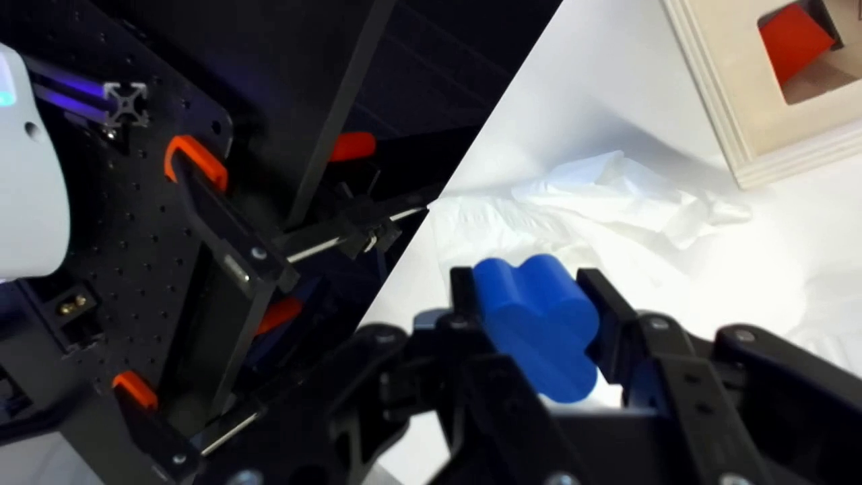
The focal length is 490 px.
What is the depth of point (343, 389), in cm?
9.9
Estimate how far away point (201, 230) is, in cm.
26.3
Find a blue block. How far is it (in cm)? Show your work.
Pixel: (540, 315)
Edge pixels: (493, 258), (592, 388)
Size in the image = √((592 − 493)² + (388 − 258)²) = 163 px
True size ≈ 5.1 cm
Depth = focal length × true size ÷ size in the image = 490 × 5.1 ÷ 163 = 15.3 cm
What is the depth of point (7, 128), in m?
0.292
